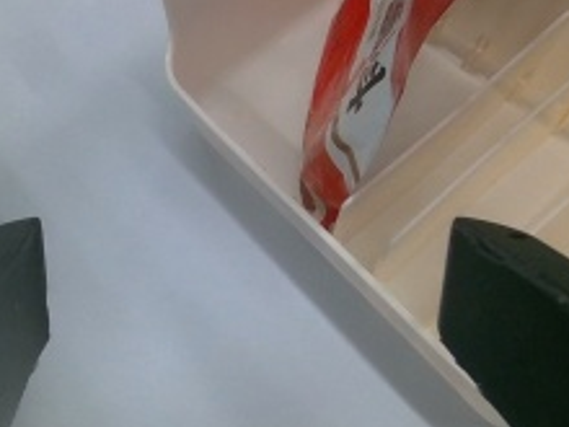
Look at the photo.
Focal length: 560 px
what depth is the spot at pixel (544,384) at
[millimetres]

Depth: 78 millimetres.

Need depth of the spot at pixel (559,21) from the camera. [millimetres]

The spot at pixel (559,21) sits about 251 millimetres away.

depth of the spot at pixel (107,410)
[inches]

Roughly 9 inches.

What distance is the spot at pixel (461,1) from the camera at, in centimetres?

The depth is 29 centimetres.

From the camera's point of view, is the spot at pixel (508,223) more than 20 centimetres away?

Yes

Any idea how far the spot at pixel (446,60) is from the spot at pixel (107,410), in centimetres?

24 centimetres or so.

